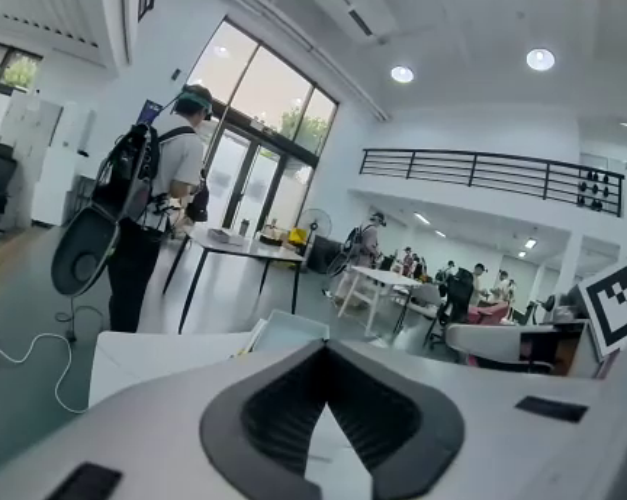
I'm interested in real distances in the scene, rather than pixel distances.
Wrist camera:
A straight line from pixel x=405, y=50 to pixel x=363, y=86 would be 1.55 m long.
Along the camera's viewing axis, pixel x=363, y=86 is 4.60 m out.
The distance from the camera to pixel x=444, y=239 comes out to 4.89 m.
The distance from the camera to pixel x=337, y=55 comes out to 3.96 m.
From the camera, pixel x=282, y=107 is more distant than pixel x=405, y=50 by 1.28 m.
When pixel x=330, y=35 and pixel x=151, y=94 are compared by camera distance, the farther is pixel x=330, y=35.
